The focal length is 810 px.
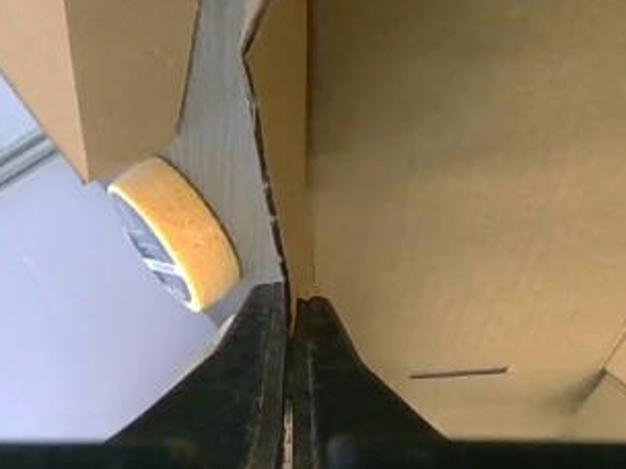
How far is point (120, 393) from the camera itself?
803 millimetres

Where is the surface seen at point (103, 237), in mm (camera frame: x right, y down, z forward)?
(-223, 3, 858)

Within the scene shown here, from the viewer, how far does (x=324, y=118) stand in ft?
0.493

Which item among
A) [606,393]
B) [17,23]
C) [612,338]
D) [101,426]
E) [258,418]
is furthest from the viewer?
[101,426]

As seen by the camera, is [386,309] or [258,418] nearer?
[258,418]

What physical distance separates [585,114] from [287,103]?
6.6cm

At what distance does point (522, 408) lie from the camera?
267mm

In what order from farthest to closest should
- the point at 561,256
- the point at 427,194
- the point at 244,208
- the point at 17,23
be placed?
1. the point at 244,208
2. the point at 17,23
3. the point at 561,256
4. the point at 427,194

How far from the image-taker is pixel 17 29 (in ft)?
1.207

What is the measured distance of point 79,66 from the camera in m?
0.330

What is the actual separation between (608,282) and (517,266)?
29mm

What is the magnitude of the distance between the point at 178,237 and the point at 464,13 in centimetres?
39.7

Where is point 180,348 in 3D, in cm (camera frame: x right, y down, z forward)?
(-13.6, 11.7, 82.7)

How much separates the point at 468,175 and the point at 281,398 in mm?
91

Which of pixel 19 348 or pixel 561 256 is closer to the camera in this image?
pixel 561 256

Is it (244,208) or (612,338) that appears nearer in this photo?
(612,338)

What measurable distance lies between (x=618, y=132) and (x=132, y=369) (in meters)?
0.709

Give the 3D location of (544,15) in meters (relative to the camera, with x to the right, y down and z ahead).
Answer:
(0.041, -0.039, 0.143)

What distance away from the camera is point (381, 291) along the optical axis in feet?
0.661

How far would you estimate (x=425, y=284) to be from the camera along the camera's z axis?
0.203m

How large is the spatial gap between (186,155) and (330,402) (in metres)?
0.418

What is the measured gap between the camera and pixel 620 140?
0.169 m

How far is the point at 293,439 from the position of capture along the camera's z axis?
8.8 cm
